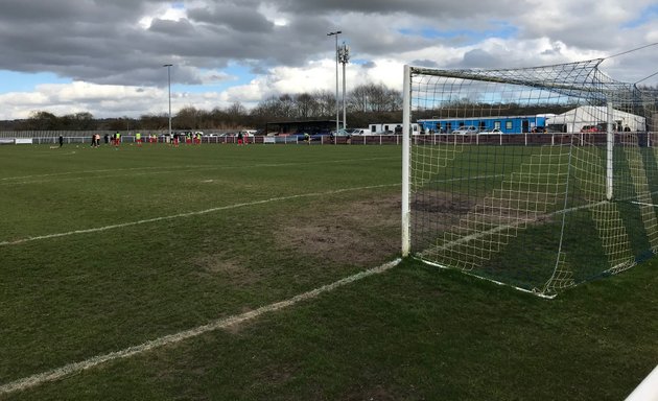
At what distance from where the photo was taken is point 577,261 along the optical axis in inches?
230

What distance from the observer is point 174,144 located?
178 ft

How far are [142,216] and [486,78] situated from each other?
6.53 metres

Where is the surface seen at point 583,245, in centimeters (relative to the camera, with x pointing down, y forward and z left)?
(61, 655, -342)

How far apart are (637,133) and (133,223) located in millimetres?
9774

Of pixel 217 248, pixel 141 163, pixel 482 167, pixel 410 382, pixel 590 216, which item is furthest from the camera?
pixel 141 163

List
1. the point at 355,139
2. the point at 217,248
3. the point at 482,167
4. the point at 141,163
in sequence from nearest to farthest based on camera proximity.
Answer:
the point at 217,248, the point at 482,167, the point at 141,163, the point at 355,139

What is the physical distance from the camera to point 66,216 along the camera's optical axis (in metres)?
9.30

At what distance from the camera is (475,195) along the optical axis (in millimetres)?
11125

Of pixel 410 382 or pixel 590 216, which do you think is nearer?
pixel 410 382

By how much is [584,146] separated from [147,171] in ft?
52.6

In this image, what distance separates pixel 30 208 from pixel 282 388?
378 inches

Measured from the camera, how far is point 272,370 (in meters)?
3.41

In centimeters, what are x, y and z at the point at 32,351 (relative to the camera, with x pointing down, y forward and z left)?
(114, 369, 224)

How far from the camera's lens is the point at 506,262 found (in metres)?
5.87

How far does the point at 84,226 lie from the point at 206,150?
30.3 meters

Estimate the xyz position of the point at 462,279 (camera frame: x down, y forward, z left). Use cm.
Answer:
(84, 521, -142)

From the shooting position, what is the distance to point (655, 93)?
28.0 ft

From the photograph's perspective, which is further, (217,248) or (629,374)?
(217,248)

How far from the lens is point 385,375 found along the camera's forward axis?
3.32 m

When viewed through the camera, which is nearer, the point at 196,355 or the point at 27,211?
the point at 196,355

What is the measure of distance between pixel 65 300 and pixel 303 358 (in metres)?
2.70

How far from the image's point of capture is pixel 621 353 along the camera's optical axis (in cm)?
357
